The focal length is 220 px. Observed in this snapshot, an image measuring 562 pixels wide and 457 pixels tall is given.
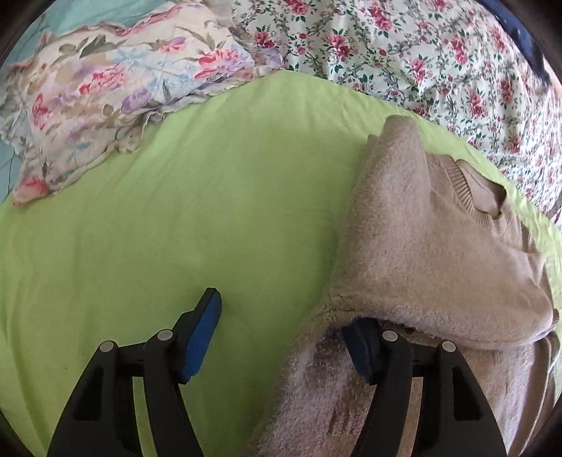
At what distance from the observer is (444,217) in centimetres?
14.3

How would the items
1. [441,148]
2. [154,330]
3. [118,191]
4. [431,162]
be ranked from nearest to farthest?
[154,330] < [118,191] < [431,162] < [441,148]

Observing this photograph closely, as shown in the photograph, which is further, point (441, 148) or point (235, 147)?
point (441, 148)

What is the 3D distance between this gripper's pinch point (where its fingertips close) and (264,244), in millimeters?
31

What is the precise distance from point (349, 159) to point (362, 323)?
16.6cm

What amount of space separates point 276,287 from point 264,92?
24.8 cm

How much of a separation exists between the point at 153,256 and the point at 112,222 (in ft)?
0.179

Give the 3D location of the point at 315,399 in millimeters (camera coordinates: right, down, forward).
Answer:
(18, 73, 75)

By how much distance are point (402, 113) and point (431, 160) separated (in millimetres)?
136

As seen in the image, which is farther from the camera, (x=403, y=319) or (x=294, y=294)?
(x=294, y=294)

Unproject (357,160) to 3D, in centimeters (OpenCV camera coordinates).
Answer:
(8.1, -7.5, 19.7)

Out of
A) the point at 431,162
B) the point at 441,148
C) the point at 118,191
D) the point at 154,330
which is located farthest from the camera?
the point at 441,148

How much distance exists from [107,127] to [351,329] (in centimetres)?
28.4

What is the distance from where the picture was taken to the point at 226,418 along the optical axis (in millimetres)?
77

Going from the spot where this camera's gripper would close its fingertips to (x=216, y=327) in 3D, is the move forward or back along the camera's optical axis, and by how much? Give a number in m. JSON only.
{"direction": "back", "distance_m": 0.031}

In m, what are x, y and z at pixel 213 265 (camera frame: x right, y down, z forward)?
(-0.038, 0.018, 0.127)

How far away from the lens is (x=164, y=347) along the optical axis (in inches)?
2.43

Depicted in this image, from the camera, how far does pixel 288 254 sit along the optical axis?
13.7 cm

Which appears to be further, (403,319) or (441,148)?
(441,148)

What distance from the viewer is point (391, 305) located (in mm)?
75

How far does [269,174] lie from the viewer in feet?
0.566

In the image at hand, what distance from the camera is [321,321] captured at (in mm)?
86

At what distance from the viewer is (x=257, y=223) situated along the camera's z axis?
0.486ft

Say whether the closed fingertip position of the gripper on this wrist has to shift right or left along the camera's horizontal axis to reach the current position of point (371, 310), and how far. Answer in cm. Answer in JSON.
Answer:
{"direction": "right", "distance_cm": 3.8}

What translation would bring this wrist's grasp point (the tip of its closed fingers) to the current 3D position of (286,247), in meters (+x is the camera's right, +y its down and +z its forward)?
(0.007, -0.027, 0.009)

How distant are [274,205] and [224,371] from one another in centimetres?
11.4

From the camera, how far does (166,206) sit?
0.148m
